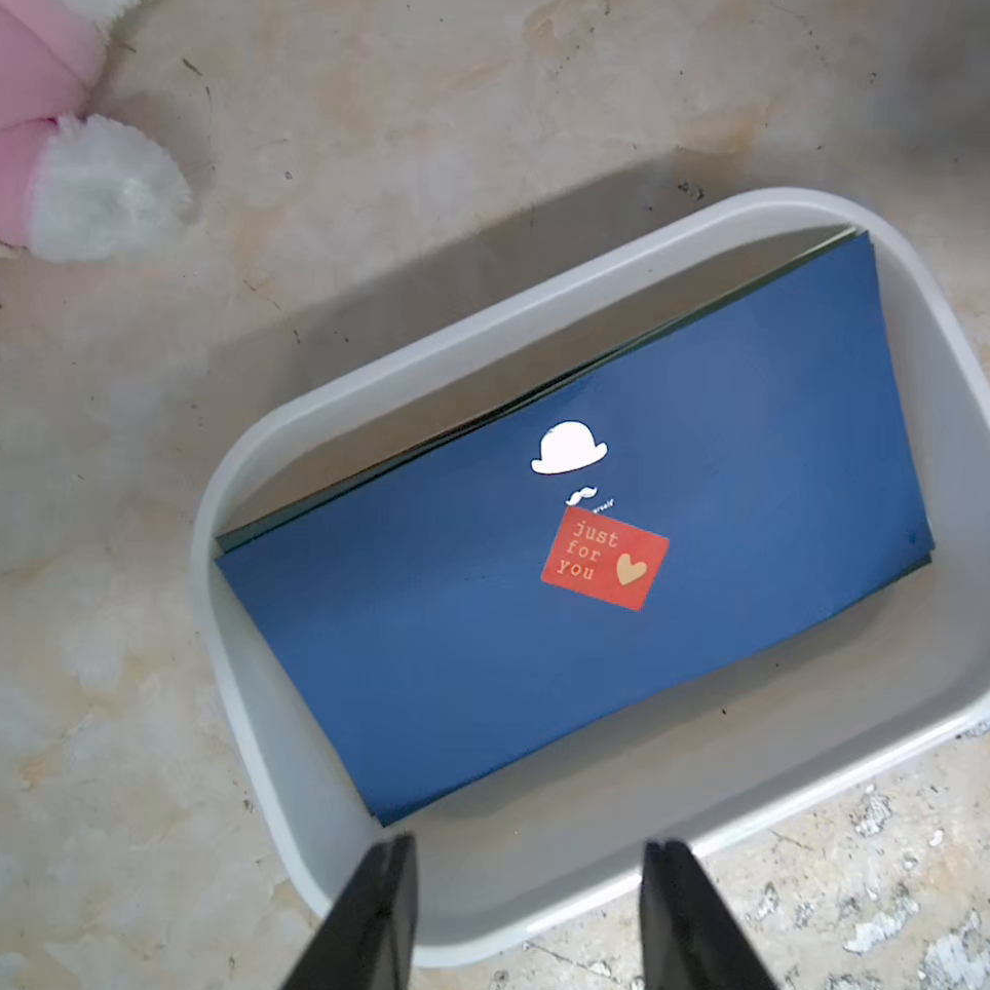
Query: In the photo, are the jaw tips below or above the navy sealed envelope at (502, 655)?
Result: below
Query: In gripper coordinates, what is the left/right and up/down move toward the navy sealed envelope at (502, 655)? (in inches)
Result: 0.5 inches left, 2.4 inches down
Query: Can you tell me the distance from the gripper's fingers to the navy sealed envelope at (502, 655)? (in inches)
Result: 5.2 inches
